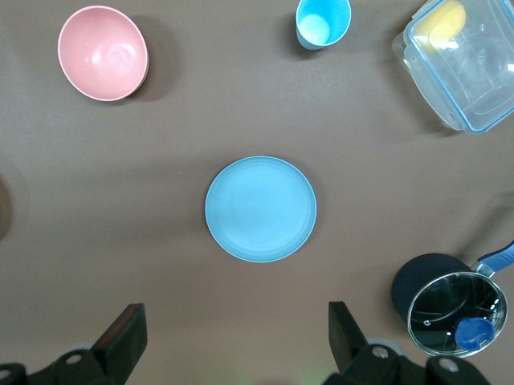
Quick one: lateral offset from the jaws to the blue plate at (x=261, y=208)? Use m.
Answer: 0.02 right
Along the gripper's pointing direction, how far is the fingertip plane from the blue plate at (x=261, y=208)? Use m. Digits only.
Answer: 0.42
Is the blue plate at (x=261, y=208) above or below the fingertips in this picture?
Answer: above
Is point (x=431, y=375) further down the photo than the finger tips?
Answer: yes
